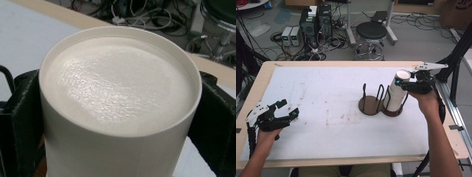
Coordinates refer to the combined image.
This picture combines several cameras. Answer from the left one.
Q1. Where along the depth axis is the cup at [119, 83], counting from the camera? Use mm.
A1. 92 millimetres

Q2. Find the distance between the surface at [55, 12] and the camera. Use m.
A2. 0.527 metres

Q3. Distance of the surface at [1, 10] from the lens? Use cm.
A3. 49.3 centimetres

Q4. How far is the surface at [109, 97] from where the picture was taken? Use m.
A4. 0.086 metres

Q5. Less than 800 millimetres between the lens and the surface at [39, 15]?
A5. Yes

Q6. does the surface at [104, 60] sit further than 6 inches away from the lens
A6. No

